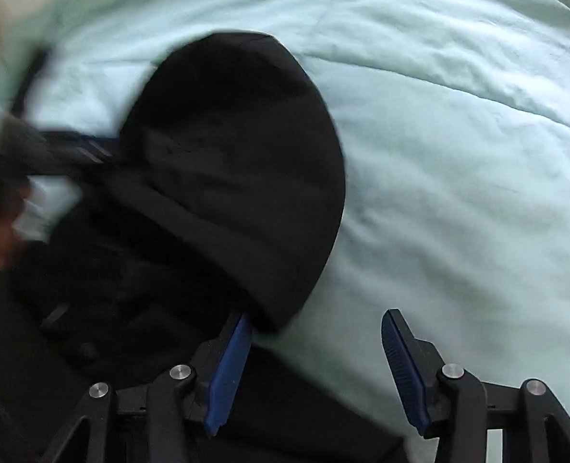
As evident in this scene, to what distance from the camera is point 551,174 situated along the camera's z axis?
180mm

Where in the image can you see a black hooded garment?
(233,150)

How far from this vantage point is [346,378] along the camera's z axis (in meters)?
0.177

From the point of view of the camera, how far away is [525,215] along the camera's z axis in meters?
0.179

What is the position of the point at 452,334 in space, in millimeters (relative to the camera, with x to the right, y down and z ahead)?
(112, 70, 170)

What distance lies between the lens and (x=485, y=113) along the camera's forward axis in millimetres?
212

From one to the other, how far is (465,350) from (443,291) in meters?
0.046

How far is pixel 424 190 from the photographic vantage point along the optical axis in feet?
0.679

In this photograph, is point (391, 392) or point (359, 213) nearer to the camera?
point (391, 392)

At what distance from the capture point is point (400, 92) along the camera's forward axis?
23.8 cm

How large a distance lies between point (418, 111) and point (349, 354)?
0.684ft

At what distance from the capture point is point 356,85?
25.0 cm

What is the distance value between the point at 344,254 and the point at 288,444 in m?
0.140

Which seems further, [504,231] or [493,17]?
[493,17]

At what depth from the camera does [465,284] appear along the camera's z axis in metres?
0.178

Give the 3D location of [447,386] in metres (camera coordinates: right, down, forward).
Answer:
(0.045, 0.044, 0.067)

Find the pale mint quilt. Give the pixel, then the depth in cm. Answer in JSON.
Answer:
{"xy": [487, 135], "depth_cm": 20.7}

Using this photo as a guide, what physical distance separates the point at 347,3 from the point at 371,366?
38.9 cm

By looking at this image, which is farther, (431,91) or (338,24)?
(338,24)
